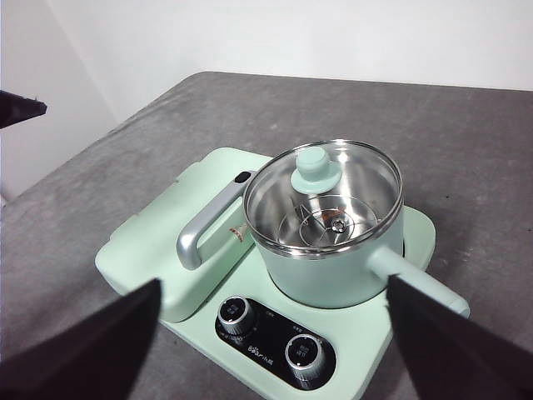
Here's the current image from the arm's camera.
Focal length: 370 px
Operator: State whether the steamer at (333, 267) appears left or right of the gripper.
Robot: right
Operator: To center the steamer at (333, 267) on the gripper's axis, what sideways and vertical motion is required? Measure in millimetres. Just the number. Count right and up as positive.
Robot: [51, -100]
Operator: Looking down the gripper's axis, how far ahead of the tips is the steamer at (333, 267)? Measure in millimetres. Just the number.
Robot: 176
